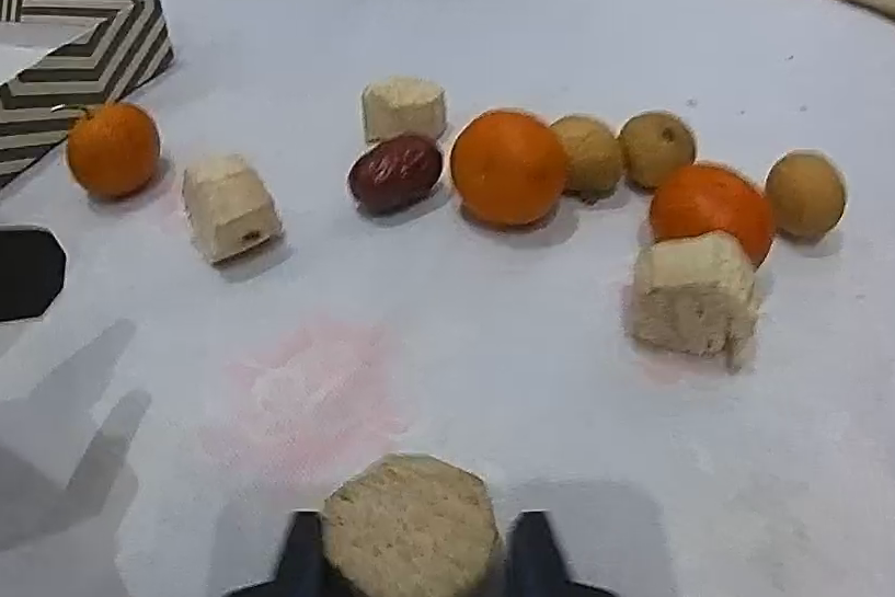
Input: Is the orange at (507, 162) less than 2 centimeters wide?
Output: No.
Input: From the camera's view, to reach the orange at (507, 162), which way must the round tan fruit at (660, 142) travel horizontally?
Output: left
